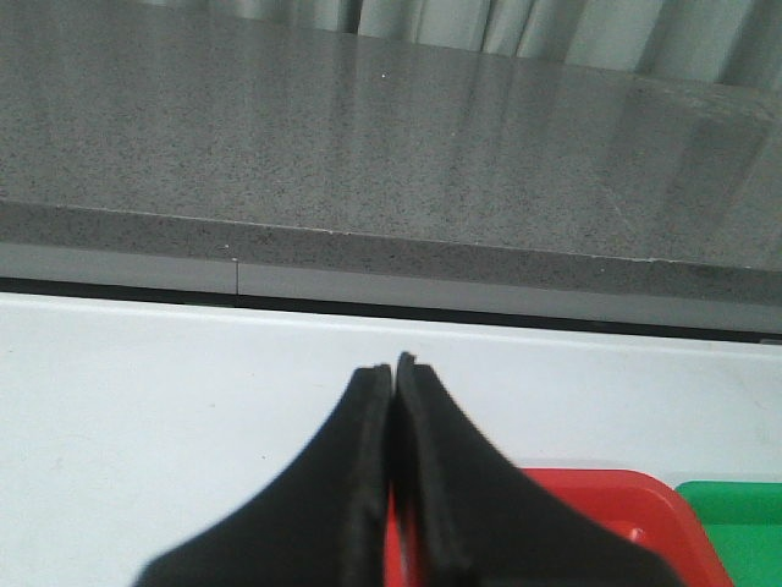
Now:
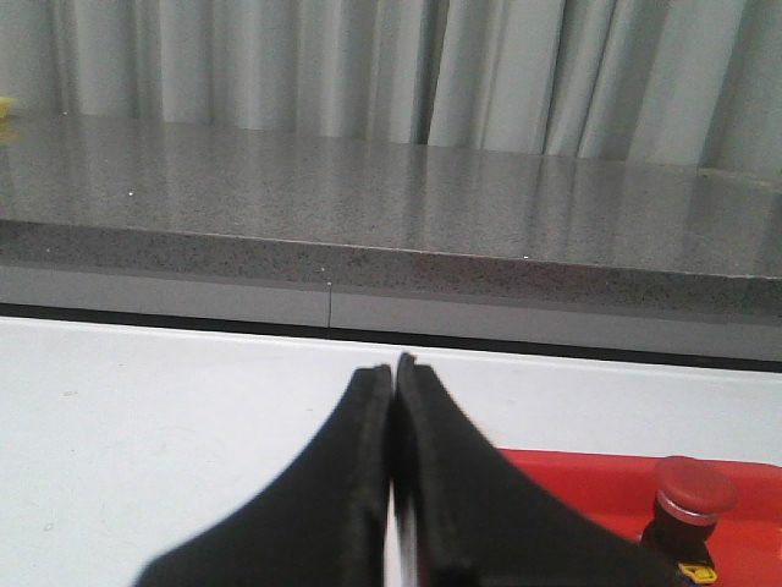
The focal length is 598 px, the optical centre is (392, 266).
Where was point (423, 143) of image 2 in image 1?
[352, 32]
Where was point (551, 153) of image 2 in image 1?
[490, 50]
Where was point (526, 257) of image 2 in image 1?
[439, 238]
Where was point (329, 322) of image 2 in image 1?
[236, 291]
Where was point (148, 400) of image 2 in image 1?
[40, 401]
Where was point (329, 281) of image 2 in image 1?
[234, 257]
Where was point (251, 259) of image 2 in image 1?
[146, 235]
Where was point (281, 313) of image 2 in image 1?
[185, 283]
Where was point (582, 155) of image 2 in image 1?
[521, 54]
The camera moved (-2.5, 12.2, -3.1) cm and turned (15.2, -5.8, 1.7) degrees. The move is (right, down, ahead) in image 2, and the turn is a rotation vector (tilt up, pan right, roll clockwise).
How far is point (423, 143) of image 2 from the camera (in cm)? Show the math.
Same point in image 1: (352, 32)
Lens distortion: small
Without the rotation = (352, 32) rotated by (-15.2, 5.8, -1.7) degrees = (409, 202)
Shift in y = 202 - 143 = 59 px
Pixels from centre = 202 - 266 = -64 px
Depth = (focal length * move down - pixels from centre * move ahead) / shift = (598 * 12.2 - (-64) * (-3.1)) / 59 = (7295.6 - 198.4) / 59 = 7097.2 / 59 = 120.3 cm
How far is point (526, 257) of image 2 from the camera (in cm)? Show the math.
Same point in image 1: (439, 238)
Lens distortion: small
Without the rotation = (439, 238) rotated by (-15.2, 5.8, -1.7) degrees = (504, 397)
Shift in y = 397 - 257 = 140 px
Pixels from centre = 397 - 266 = 131 px
Depth = (focal length * move down - pixels from centre * move ahead) / shift = (598 * 12.2 - 131 * (-3.1)) / 140 = (7295.6 - (-406.1)) / 140 = 7701.7 / 140 = 55.0 cm
